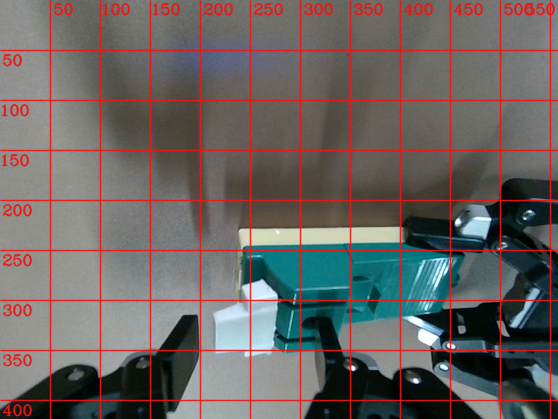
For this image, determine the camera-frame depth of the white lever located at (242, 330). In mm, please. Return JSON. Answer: {"answer_mm": 145}
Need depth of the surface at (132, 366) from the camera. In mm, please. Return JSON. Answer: {"answer_mm": 112}
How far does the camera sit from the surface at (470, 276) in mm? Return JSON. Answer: {"answer_mm": 228}
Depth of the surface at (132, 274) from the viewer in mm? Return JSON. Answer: {"answer_mm": 175}
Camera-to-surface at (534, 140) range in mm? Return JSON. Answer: {"answer_mm": 181}
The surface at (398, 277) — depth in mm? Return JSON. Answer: {"answer_mm": 171}
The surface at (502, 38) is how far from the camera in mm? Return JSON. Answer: {"answer_mm": 149}
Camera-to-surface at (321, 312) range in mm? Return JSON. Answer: {"answer_mm": 149}
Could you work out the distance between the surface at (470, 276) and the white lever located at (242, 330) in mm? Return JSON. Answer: {"answer_mm": 168}
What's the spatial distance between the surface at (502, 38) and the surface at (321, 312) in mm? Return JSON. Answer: {"answer_mm": 146}
